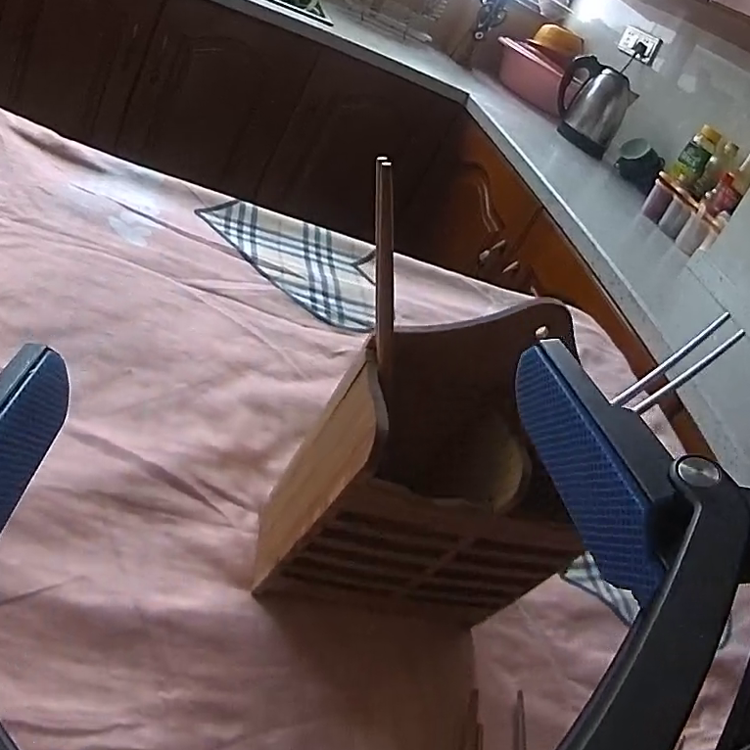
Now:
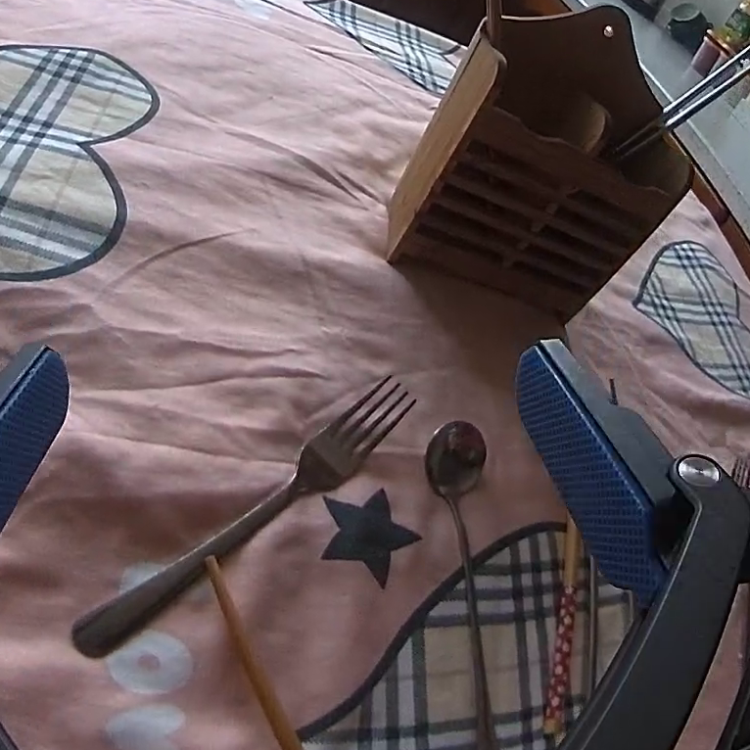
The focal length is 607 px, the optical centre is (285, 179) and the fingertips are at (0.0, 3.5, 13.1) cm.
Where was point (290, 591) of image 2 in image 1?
out of view
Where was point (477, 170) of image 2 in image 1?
[352, 534]
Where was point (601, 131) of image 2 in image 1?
[515, 484]
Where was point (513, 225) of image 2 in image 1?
[402, 570]
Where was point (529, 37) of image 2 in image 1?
[429, 348]
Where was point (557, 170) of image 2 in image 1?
[453, 529]
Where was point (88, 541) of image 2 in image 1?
out of view
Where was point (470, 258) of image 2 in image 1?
[352, 594]
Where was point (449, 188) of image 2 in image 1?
[319, 547]
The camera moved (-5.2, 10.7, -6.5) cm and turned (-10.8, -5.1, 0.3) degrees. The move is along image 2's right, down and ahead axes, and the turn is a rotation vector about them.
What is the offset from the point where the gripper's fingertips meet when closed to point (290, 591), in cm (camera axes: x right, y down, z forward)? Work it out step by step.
In image 1: out of view, so can't triangulate
Depth by eye ≈ 18.4 cm
Right of the camera ≈ 0.2 cm
Down from the camera ≈ 15.0 cm
From the fingertips = (right, down, depth) - fingertips = (0.2, 15.0, 18.4) - (0.0, 3.5, 13.1) = (0.2, 11.5, 5.3) cm
Would the fingertips close on that exact spot? no
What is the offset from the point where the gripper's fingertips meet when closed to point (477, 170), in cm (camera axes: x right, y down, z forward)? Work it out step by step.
In image 1: (352, 534)
Lens distortion: too large to triangulate
Depth by eye ≈ 30.5 cm
Right of the camera ≈ 10.0 cm
Down from the camera ≈ -0.5 cm
From the fingertips = (right, down, depth) - fingertips = (10.0, -0.5, 30.5) - (0.0, 3.5, 13.1) = (10.0, -4.0, 17.4) cm
Would the fingertips close on that exact spot? no
